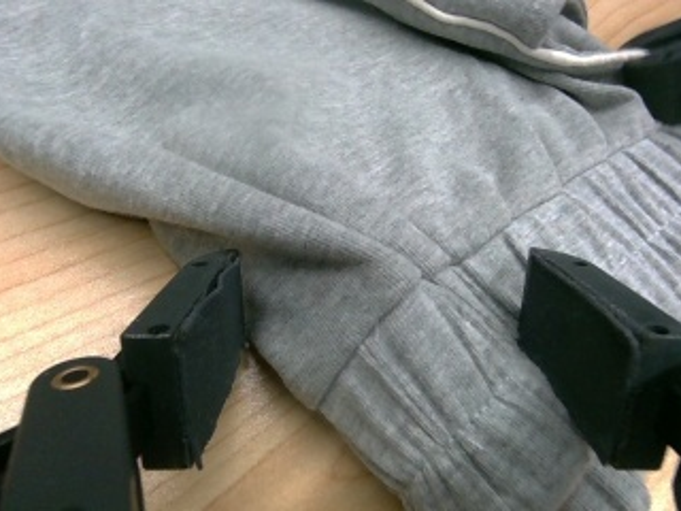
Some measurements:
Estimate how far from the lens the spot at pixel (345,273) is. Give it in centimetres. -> 9.0 centimetres
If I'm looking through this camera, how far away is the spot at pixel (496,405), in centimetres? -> 8.2 centimetres
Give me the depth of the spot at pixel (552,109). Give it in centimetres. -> 13.9 centimetres
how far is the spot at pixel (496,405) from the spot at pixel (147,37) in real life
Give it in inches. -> 4.8 inches
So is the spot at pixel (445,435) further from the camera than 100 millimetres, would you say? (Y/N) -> N
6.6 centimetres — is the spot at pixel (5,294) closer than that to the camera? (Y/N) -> N
